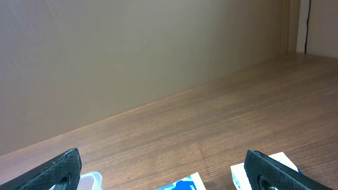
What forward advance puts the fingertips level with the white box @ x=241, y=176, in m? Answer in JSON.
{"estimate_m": 0.094}
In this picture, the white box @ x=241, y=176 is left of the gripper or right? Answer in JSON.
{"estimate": "right"}
